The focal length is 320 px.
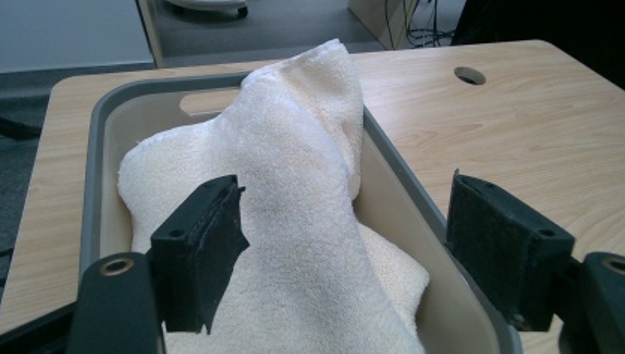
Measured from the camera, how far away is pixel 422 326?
0.712 ft

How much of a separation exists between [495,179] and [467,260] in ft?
0.99

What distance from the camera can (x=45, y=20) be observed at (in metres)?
1.08

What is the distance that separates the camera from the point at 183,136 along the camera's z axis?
22.1 cm

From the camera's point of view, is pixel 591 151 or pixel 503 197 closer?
pixel 503 197

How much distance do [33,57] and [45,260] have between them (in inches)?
51.85

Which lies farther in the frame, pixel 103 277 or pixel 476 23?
pixel 476 23

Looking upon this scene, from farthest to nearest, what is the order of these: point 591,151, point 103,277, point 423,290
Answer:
1. point 591,151
2. point 423,290
3. point 103,277

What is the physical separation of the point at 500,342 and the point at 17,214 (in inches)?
46.32

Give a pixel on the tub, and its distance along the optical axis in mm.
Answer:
[94,148], 198 mm

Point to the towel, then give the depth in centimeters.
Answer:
(293, 223), 17.2 centimeters

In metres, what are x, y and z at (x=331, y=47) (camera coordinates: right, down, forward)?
(0.014, -0.098, 0.244)

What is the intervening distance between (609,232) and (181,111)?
1.392ft

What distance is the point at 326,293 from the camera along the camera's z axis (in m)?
0.16

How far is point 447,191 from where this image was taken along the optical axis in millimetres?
329

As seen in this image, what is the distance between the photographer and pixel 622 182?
14.70 inches

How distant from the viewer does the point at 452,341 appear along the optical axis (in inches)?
7.58

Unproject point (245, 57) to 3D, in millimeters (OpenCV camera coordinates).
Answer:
(-296, -532, 1433)

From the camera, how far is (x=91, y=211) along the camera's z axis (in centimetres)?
16.9
